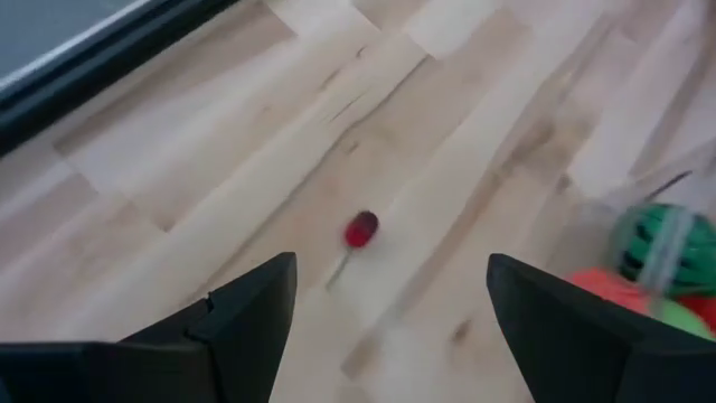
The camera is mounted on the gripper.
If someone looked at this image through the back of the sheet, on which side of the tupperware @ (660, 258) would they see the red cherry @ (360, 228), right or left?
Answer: Right.
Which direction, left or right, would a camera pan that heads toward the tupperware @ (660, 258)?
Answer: Right.
